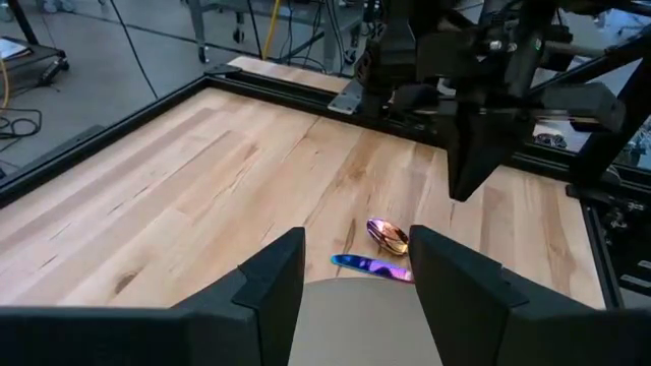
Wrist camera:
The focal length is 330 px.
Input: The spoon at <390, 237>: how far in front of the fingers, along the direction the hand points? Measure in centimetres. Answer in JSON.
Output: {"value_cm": 27.5}
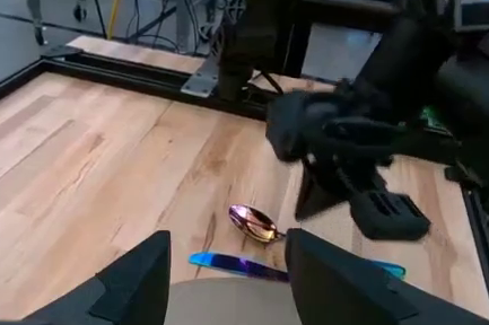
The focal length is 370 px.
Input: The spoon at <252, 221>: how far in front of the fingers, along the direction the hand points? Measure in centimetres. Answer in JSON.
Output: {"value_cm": 29.3}
